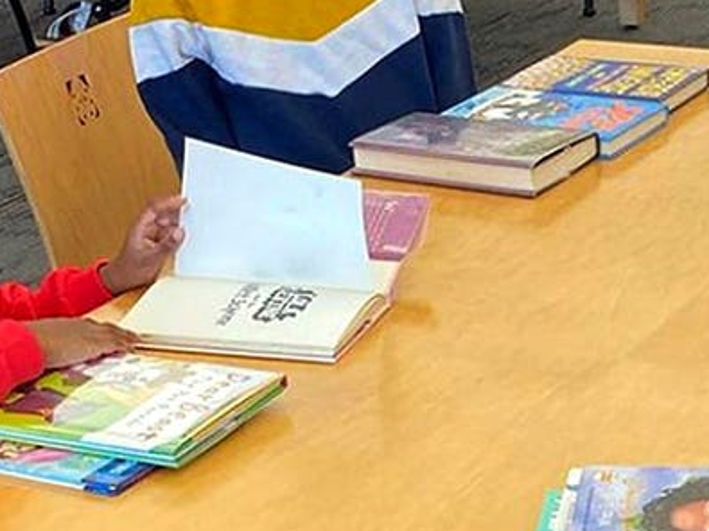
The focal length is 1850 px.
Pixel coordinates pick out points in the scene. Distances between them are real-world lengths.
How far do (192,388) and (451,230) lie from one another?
0.36 metres

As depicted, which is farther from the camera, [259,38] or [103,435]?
[259,38]

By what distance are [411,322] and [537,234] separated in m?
0.20

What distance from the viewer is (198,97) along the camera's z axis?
6.54 ft

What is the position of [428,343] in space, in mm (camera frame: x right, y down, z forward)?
(55, 58, 1387)

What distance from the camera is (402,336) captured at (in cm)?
141

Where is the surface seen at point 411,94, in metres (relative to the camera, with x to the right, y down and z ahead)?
(0.07, -0.20, 2.14)

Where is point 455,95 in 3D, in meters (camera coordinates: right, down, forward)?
(0.12, -0.20, 2.18)

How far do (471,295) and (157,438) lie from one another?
32cm

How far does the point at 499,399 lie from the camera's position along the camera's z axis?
1.29 m

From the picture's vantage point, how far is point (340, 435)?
126 cm

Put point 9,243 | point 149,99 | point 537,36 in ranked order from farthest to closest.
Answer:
point 537,36 > point 9,243 > point 149,99

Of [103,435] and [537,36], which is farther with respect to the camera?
[537,36]

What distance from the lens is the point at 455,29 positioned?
2.16 m

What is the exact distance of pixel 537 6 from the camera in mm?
4779

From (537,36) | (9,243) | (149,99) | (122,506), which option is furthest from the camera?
(537,36)

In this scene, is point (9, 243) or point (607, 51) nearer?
point (607, 51)

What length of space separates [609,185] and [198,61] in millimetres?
529

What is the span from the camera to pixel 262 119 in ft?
6.68

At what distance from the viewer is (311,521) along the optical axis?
1157mm

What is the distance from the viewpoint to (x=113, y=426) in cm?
128

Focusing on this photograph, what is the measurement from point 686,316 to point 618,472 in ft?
0.94

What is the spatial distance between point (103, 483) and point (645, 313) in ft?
1.40
